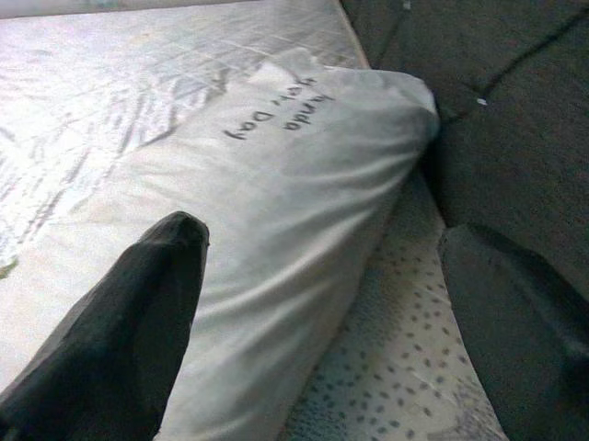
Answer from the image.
In this picture, how far from the camera is pixel (408,63)? A rough figure will do.
About 59 centimeters.
For this image, determine the depth of pixel (532,121). A rough figure will do.
About 32 centimeters.
Farther one, the pillow at (277,193) or pixel (507,359)?
The pillow at (277,193).
At what distance from the camera does pixel (35,209) appear? A rough figure will do.
About 59 centimeters.
